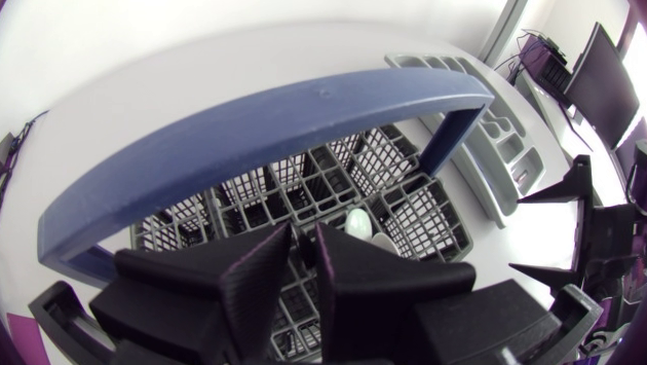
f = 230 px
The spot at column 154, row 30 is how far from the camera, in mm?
The depth is 349 mm.
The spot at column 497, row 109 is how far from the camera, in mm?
The depth is 420 mm.
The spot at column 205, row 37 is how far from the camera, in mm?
The depth is 440 mm.
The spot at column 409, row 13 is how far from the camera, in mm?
The depth is 610 mm.
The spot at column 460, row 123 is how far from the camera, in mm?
The depth is 117 mm.
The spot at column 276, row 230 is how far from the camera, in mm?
The depth is 88 mm.
